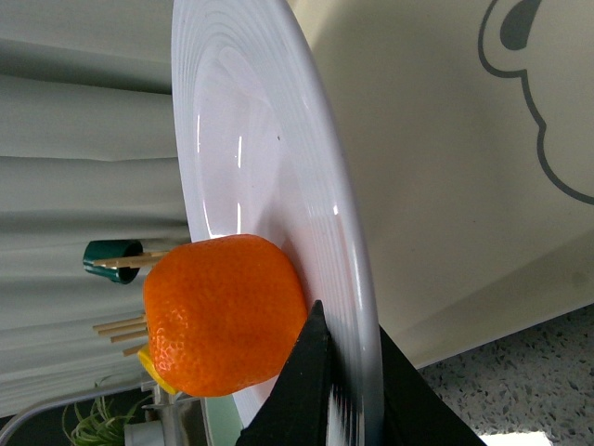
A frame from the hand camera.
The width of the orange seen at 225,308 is 0.055 meters.
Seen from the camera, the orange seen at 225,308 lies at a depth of 0.127 meters.
